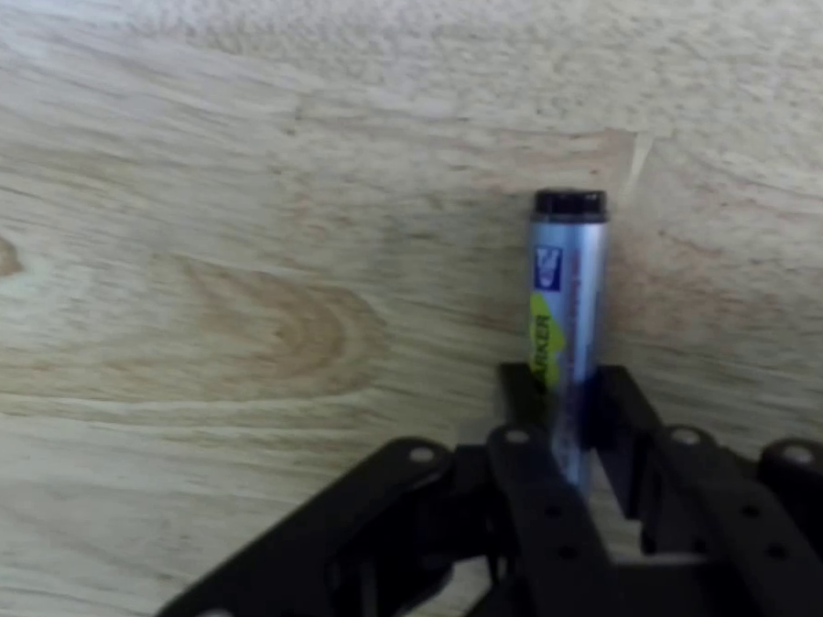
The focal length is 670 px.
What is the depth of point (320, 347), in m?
0.177
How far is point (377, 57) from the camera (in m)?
0.158
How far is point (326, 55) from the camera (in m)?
0.158
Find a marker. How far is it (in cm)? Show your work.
Position in the image: (570, 216)
Edges: (528, 337), (595, 341)
Size in the image = sqrt((595 - 528)**2 + (341 - 337)**2) = 67 px
Real size ~ 1.6 cm
Distance from the camera = focal length * real size / size in the image = 670 * 1.6 / 67 = 16.0 cm
